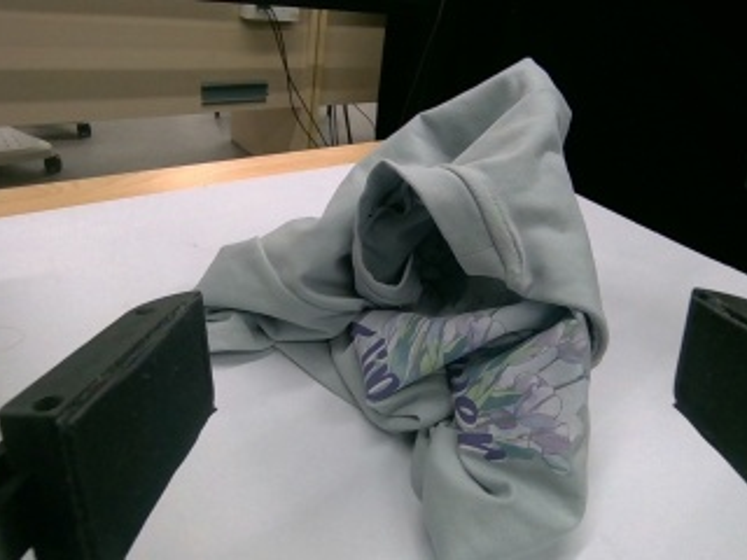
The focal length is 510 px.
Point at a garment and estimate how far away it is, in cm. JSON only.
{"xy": [421, 292], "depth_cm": 28.8}
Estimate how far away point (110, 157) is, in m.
1.726
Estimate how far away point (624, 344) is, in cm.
37.6
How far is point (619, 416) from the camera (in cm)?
31.3
